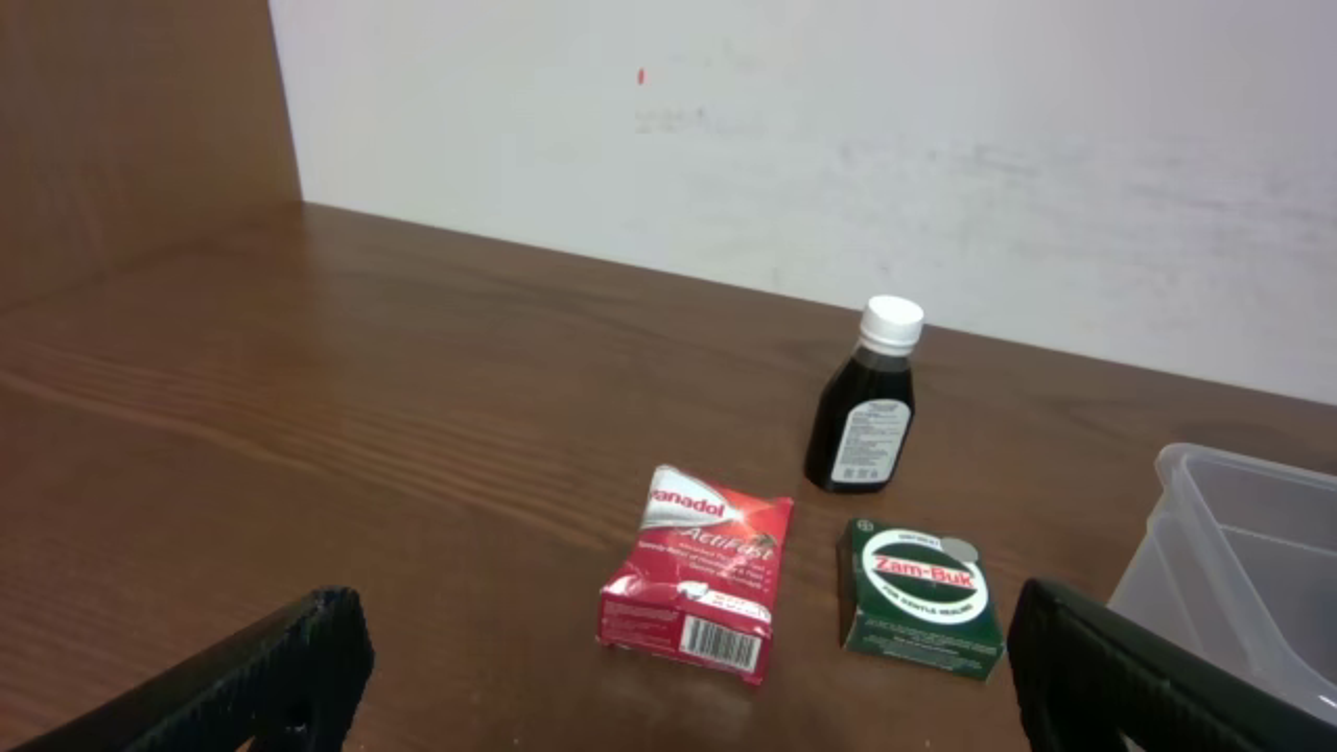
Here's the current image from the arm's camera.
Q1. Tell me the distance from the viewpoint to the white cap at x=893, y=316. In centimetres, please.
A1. roughly 33.6 centimetres

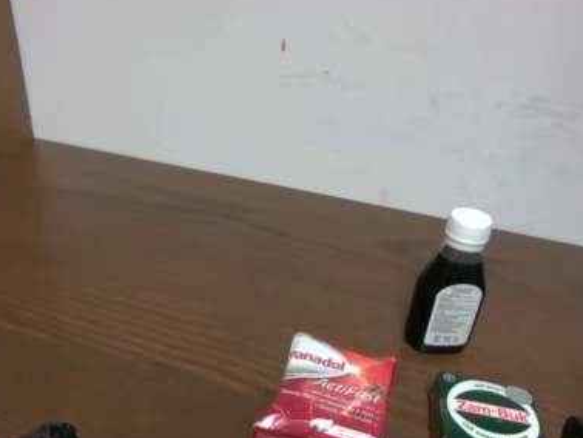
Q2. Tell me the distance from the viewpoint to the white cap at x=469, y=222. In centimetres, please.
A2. roughly 33.5 centimetres

